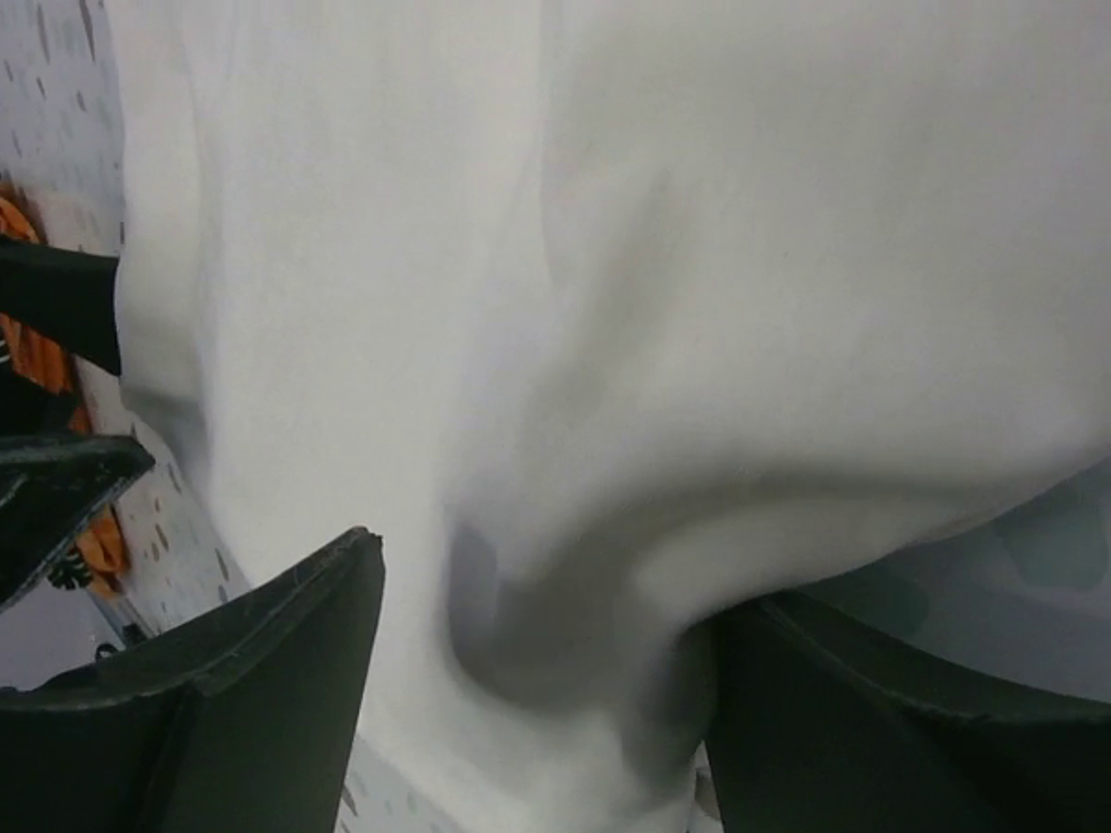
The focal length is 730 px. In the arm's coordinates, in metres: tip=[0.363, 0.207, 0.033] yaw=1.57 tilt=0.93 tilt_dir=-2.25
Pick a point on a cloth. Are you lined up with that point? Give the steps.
Cloth: at (663, 313)
Where the gripper would land, going straight down: (526, 543)
Error right in the picture ≈ 0.026 m
Error up in the picture ≈ 0.049 m
Picture right, in the arm's axes = (cos(yaw), sin(yaw)) = (cos(1.57), sin(1.57)) = (0.001, 1.000)
Picture up, in the arm's axes = (-sin(yaw), cos(yaw)) = (-1.000, 0.001)
Move = error right × picture right + error up × picture up = 0.026 × (0.001, 1.000) + 0.049 × (-1.000, 0.001) = (-0.049, 0.026) m
Target = tip + move = (0.363, 0.207) + (-0.049, 0.026) = (0.314, 0.233) m
Length of the move = √((-0.049)² + 0.026²) = 0.055 m
Lined up (within 0.02 m)? 0.055 ≥ 0.02, so no
